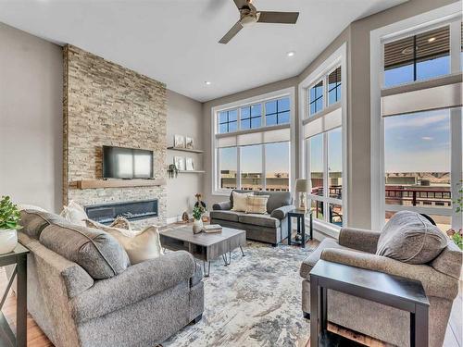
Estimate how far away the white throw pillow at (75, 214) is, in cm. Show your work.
Edges: (62, 209), (86, 225)
Real span ≈ 30.1 cm
Span in the image = √((86 - 62)² + (225 - 209)²) = 29 px
Focal length ≈ 220 px
Depth = focal length · real span / span in the image = 220 · 30.1 / 29 = 228.3 cm
